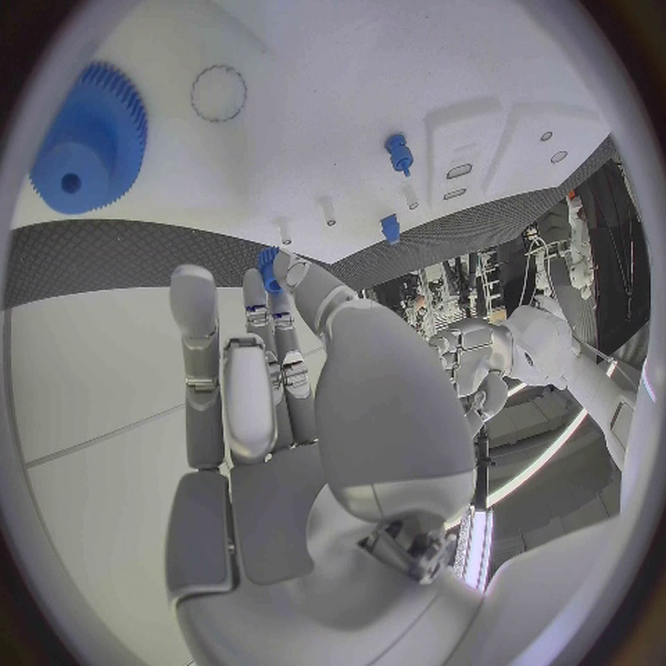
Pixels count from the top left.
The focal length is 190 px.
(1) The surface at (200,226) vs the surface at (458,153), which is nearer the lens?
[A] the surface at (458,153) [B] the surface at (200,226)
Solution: [A]
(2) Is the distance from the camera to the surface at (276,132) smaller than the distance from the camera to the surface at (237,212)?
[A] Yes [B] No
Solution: [A]
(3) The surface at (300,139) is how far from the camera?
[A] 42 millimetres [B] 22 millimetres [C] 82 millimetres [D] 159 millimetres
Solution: [C]
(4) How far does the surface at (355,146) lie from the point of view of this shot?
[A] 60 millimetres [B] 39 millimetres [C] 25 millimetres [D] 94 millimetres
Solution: [D]
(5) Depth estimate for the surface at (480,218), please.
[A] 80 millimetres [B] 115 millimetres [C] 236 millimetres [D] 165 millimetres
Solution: [C]
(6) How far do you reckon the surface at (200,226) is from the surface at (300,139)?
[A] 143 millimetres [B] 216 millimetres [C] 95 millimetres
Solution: [C]
